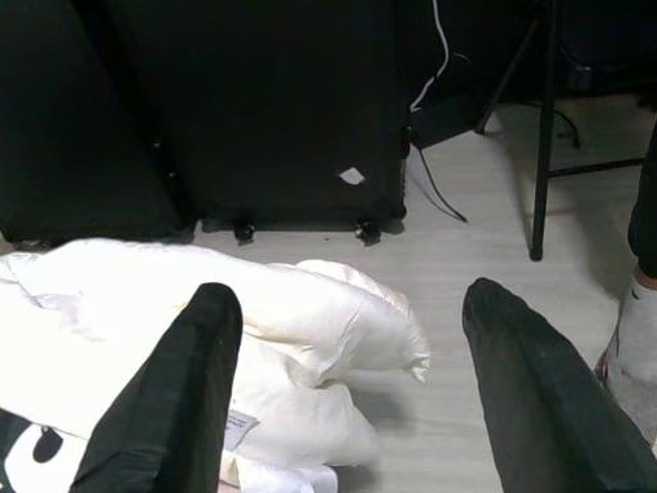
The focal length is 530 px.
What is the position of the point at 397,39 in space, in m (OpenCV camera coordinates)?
(0.105, -0.317, 0.810)

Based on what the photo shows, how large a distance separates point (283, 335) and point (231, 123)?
0.598 m

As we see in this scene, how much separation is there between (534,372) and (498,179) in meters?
1.169

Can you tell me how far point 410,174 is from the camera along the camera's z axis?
4.029ft

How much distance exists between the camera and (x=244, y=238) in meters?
1.132

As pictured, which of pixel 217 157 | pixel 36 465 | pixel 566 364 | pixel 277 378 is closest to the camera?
pixel 566 364

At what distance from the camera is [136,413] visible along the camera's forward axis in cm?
6.6

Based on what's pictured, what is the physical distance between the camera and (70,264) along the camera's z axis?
434 mm

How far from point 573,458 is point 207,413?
0.048m

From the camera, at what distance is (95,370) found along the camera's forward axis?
0.350 metres

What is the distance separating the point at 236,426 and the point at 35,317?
0.161m

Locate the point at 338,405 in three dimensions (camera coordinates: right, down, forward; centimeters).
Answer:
(0.9, 13.9, 46.7)

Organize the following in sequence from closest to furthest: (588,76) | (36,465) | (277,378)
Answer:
(36,465) < (277,378) < (588,76)

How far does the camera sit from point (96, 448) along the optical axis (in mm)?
64

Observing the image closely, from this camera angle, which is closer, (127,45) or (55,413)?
(55,413)

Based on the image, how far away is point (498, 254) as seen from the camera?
1045mm

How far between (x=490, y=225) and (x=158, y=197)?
2.194 feet

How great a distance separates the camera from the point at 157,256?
42.6cm

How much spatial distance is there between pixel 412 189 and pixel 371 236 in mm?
181

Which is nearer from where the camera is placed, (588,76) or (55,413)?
(55,413)

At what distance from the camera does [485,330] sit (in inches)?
3.63

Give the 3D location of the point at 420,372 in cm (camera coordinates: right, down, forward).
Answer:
(9.6, 13.0, 55.7)

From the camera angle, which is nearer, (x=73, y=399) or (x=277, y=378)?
(x=73, y=399)
